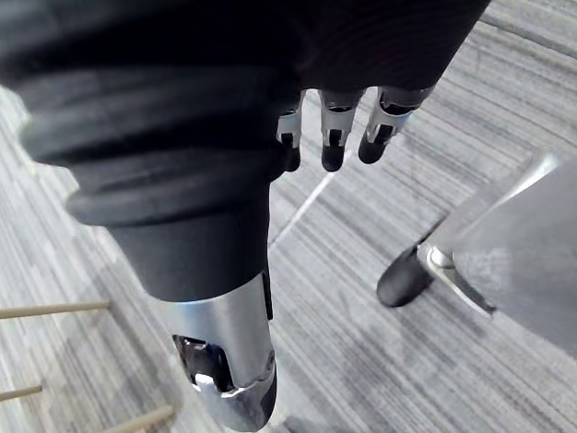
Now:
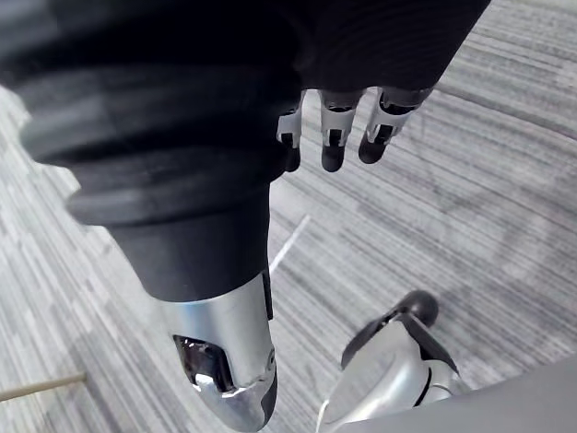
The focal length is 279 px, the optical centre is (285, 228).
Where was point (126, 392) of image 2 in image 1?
[153, 317]
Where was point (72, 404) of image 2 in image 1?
[95, 331]
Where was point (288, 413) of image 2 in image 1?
[319, 334]
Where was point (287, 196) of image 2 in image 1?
hidden
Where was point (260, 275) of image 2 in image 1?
on the gripper
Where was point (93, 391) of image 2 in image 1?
[118, 317]
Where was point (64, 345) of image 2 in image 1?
[88, 275]
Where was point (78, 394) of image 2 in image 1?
[102, 321]
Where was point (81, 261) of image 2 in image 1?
hidden
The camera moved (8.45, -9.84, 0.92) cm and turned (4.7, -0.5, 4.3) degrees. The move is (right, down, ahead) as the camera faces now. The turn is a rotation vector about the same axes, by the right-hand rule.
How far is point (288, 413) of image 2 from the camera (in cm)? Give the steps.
Same point in image 1: (319, 334)
Lens distortion: small
Corrected for the turn = (319, 334) rotated by (-4.7, 0.5, -4.3) degrees = (332, 358)
Disparity in y = 358 - 413 = -55 px
Pixels from centre = 358 - 228 = 130 px
Depth = (focal length × move down - pixels from centre × move ahead) / disparity = (279 × (-9.84) - 130 × 0.92) / (-55) = (-2745.36 - 119.6) / (-55) = -2864.96 / (-55) = 52.1 cm
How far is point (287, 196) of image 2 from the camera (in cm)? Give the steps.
Same point in image 1: hidden, so can't triangulate
Depth ≈ 63.0 cm
